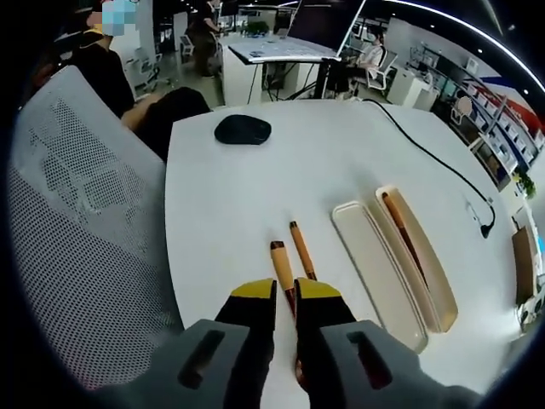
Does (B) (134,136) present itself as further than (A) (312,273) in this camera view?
Yes

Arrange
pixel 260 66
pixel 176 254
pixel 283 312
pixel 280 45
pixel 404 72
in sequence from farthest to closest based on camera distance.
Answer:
1. pixel 404 72
2. pixel 260 66
3. pixel 280 45
4. pixel 176 254
5. pixel 283 312

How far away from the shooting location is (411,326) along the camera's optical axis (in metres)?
0.14

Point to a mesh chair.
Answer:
[77, 230]

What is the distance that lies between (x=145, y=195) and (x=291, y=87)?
7.396 ft

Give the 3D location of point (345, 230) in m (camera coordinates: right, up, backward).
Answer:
(0.079, -0.039, -0.214)

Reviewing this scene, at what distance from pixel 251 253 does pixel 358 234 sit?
0.432 ft

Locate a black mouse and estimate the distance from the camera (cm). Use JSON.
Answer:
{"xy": [243, 129], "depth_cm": 28.0}

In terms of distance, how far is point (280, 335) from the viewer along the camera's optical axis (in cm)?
14.2

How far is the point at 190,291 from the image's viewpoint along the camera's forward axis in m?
0.16

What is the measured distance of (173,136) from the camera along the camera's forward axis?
0.990ft

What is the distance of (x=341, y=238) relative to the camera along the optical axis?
0.21m

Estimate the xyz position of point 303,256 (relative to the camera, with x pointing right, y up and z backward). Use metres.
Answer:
(0.023, -0.062, -0.191)

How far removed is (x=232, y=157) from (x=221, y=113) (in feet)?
0.52

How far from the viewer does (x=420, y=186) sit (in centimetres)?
28.2

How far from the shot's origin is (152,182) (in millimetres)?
231

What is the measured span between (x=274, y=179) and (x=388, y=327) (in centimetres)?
24.9

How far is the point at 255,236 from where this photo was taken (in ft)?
0.67

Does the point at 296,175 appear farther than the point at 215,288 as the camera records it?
Yes

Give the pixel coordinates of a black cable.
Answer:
[435, 158]

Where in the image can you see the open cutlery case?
(441, 308)
